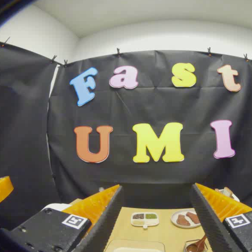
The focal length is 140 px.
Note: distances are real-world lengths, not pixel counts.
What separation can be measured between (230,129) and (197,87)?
468 millimetres

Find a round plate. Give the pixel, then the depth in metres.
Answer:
(186, 218), 0.559 metres

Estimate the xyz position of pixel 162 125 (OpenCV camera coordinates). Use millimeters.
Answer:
(266, -8, 976)

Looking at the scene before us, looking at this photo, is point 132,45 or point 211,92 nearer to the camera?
point 211,92

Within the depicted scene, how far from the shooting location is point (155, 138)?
0.966m

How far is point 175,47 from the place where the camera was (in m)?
1.167

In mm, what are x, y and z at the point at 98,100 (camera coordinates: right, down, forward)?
(-233, -236, 1094)

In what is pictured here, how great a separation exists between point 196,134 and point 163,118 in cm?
28.2

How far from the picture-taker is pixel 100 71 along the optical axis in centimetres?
114.1

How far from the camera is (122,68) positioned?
1125mm

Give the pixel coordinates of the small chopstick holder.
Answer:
(195, 250)

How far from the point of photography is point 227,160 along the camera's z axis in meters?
0.766

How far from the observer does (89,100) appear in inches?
42.96

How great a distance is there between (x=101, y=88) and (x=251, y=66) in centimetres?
149.6

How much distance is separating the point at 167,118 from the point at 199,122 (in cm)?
24.1

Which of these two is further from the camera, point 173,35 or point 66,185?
point 173,35

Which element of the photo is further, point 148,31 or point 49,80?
point 148,31

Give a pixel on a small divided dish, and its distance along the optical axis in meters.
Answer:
(145,219), 0.630 meters

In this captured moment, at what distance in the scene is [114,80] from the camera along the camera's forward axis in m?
1.104

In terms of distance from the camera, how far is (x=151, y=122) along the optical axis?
1.002 meters
